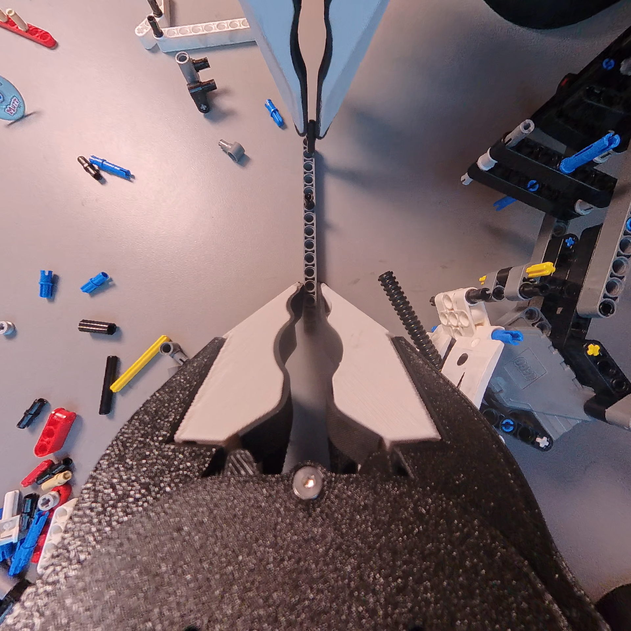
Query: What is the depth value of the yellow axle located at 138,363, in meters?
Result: approximately 0.145 meters
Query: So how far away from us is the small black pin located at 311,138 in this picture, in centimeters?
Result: approximately 15.0 centimeters
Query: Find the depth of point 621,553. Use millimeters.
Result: approximately 134 millimeters
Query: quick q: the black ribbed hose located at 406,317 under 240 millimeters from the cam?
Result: yes
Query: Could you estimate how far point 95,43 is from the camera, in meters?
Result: approximately 0.177 meters
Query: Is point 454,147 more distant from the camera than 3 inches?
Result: yes
